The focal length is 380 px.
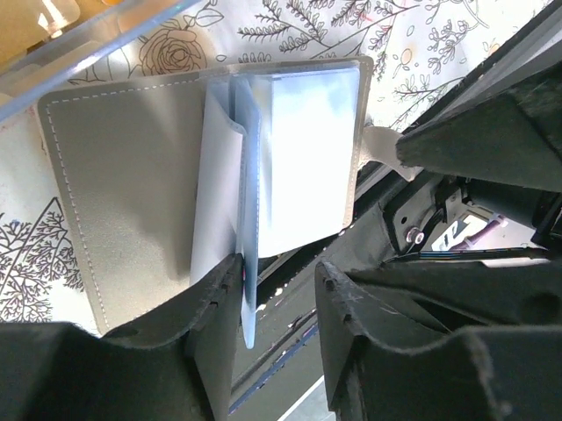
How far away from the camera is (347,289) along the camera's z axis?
0.103m

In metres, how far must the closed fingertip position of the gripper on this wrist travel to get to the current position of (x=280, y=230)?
0.069

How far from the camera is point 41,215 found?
0.478 ft

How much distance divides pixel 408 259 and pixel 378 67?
0.536 ft

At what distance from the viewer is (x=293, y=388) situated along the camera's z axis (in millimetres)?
299

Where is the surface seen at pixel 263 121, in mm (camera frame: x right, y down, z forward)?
(-8, -43, 183)

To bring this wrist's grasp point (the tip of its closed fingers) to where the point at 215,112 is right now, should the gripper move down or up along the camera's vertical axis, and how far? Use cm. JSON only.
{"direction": "up", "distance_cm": 6.1}

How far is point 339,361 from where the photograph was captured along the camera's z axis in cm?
8.0

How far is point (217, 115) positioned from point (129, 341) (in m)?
0.107

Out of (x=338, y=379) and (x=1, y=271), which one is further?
(x=1, y=271)

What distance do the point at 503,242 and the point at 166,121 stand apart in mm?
381

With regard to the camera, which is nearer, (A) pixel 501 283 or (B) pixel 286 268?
(A) pixel 501 283

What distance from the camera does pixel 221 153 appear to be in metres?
0.156

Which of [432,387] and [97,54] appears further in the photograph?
[97,54]

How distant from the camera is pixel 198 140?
169 millimetres

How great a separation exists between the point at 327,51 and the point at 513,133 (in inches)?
3.78

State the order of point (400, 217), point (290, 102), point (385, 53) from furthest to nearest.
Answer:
point (400, 217)
point (385, 53)
point (290, 102)

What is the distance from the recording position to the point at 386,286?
11.3 cm

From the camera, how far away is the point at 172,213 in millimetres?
177

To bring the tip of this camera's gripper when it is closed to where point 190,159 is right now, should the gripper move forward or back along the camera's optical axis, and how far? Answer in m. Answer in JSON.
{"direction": "forward", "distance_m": 0.021}

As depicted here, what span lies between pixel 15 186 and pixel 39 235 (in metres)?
0.022

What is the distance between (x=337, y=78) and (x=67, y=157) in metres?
0.131

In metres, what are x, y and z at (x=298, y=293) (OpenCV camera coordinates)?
(0.012, 0.056, 0.255)

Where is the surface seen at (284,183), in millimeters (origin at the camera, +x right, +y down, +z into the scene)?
(2, -14, 204)

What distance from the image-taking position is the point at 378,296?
0.399ft

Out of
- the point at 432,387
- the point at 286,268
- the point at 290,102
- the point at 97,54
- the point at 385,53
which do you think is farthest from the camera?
the point at 286,268

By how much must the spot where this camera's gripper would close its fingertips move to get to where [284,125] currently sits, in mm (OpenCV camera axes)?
(3, -62, 38)
